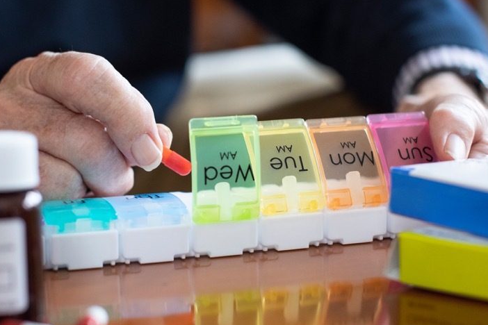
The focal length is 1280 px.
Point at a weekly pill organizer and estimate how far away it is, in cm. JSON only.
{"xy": [249, 192], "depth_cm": 52.5}
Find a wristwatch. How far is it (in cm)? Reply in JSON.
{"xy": [482, 88], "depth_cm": 72.0}
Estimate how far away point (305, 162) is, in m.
0.54
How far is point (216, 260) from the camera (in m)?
0.52
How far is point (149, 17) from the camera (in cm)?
89.1
